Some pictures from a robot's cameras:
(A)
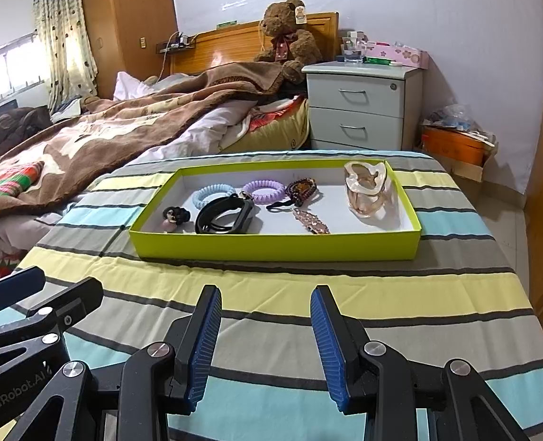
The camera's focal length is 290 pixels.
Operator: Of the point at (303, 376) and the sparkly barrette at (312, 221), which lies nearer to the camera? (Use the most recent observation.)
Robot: the point at (303, 376)
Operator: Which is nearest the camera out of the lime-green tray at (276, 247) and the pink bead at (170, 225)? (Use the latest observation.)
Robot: the lime-green tray
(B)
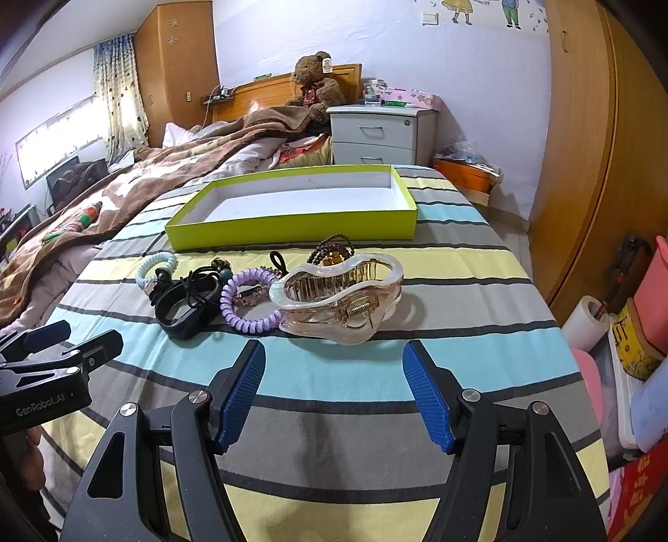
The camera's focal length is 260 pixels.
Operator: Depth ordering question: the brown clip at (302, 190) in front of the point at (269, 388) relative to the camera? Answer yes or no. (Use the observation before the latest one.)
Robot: no
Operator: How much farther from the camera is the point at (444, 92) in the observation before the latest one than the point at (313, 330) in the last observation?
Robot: 94.2 cm
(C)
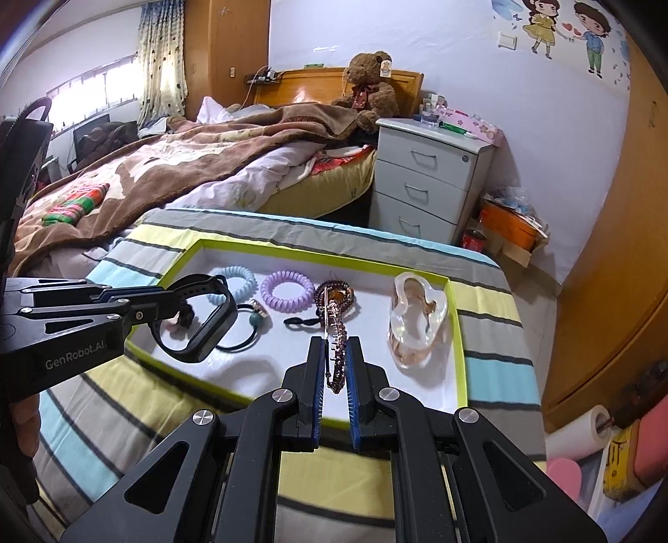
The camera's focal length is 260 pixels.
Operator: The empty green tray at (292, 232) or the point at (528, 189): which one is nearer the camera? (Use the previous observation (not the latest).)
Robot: the empty green tray at (292, 232)
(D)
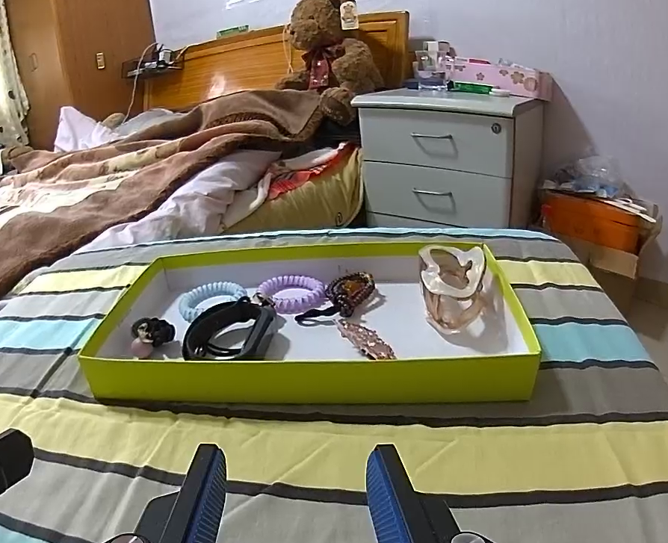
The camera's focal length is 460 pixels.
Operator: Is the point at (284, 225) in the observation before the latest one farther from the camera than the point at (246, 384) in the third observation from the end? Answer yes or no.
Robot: yes
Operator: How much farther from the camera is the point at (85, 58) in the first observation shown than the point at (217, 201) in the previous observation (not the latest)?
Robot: 142.5 cm
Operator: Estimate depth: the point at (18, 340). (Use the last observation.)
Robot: 33.8 cm
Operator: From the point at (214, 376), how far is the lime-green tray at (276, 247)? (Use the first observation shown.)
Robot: 11.9 cm
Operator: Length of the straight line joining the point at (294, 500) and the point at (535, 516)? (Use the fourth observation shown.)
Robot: 11.4 cm
